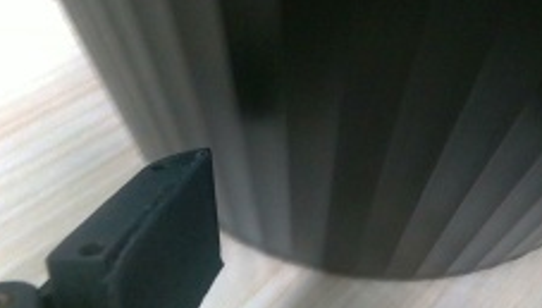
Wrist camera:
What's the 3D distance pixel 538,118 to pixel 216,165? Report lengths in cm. ~6.2 cm
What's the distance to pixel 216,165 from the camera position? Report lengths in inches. ~4.2 in
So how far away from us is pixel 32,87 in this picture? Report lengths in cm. ~18.9 cm
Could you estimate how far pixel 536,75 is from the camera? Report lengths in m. ~0.065 m
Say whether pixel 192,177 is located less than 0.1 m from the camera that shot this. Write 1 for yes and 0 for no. 1
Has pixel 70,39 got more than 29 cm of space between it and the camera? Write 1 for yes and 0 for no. 0
